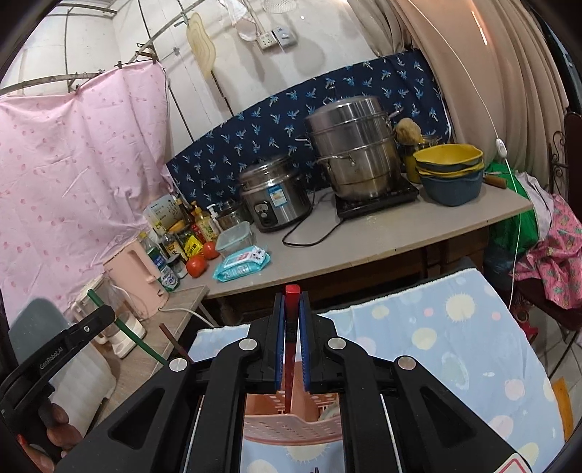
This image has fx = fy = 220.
Give the depth of the spot at (248,247) relative to the camera.
[a] 1611 millimetres
[b] 741 millimetres
=> b
Give the depth of the spot at (338,230) relative to the camera.
[a] 690 millimetres
[b] 480 millimetres
=> a
Give the depth of the spot at (301,59) relative to the camera.
[a] 829 millimetres
[b] 1739 millimetres
=> a
Give the depth of the spot at (174,233) relative to the camera.
[a] 973 millimetres
[b] 685 millimetres
=> a
Give the depth of the spot at (376,140) relative to the camera.
[a] 591 millimetres
[b] 915 millimetres
=> a
Give the depth of the spot at (172,102) relative to the camera.
[a] 1645 millimetres
[b] 987 millimetres
=> b
